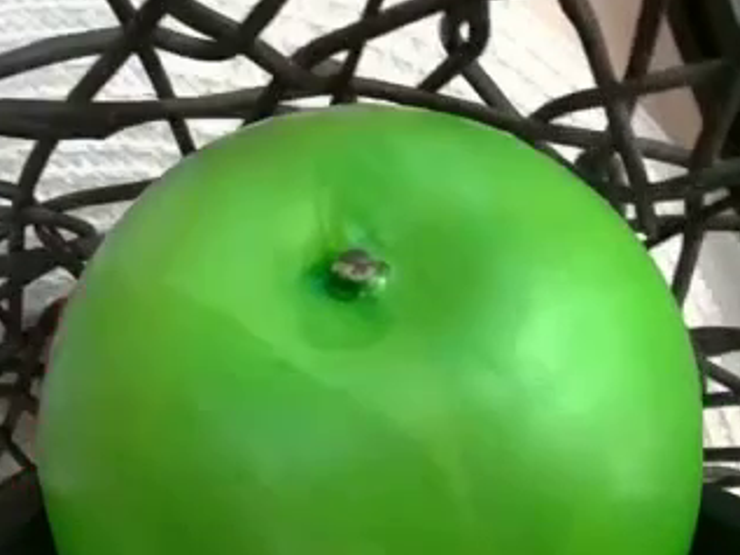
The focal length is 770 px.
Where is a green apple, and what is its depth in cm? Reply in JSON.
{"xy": [367, 430], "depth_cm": 6.9}
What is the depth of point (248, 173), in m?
0.077
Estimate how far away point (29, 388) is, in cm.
14.9
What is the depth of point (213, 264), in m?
0.073
